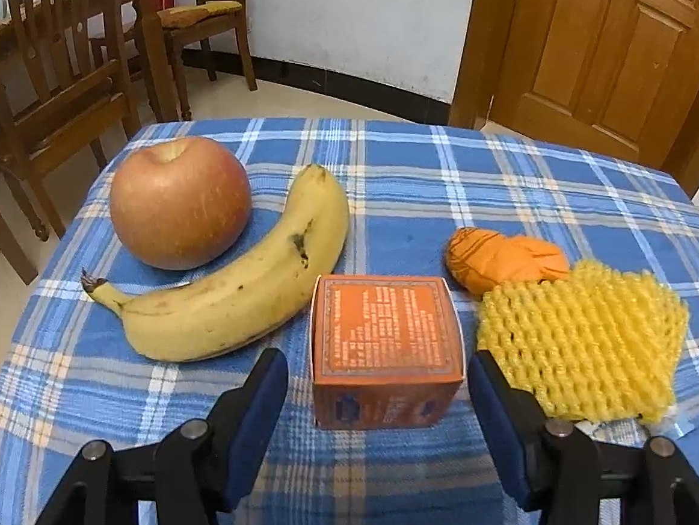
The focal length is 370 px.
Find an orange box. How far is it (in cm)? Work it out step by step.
Position in the image: (387, 361)
Opposite edges: (310, 352), (464, 352)
Apparent span = 464 - 310 = 154 px
Actual span ≈ 4.9 cm
Distance = focal length · actual span / apparent span = 370 · 4.9 / 154 = 11.8 cm
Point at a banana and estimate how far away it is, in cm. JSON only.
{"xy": [213, 315], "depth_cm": 12.9}
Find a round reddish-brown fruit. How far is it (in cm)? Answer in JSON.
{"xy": [180, 200], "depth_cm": 14.1}
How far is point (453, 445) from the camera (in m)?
0.13
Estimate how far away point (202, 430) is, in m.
0.07
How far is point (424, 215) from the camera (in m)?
0.22
